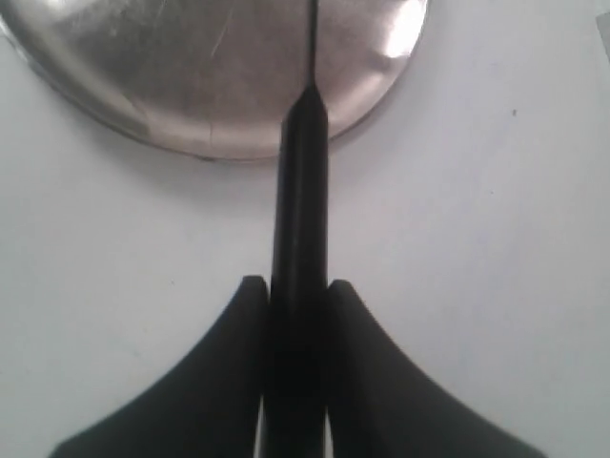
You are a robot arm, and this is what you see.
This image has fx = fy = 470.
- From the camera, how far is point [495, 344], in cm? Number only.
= 32.6
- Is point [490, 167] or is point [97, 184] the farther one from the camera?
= point [490, 167]
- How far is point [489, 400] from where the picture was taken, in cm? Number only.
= 32.0
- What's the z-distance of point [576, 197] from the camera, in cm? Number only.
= 36.2
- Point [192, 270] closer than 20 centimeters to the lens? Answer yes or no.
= no
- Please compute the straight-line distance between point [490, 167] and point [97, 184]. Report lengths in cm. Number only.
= 26.6
